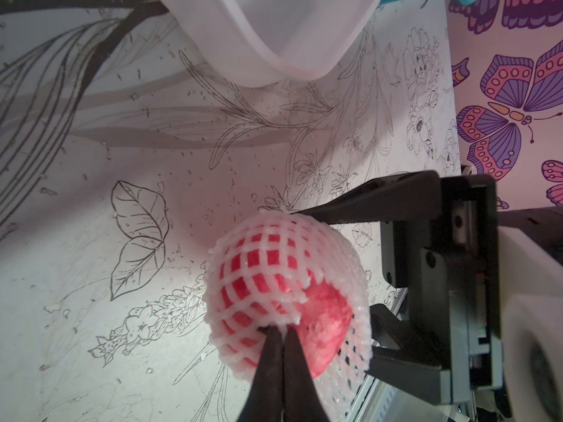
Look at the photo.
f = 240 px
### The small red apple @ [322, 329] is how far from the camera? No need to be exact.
about 95 mm

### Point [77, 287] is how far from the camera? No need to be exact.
about 132 mm

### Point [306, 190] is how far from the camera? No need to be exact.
about 232 mm

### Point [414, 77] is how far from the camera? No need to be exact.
about 353 mm

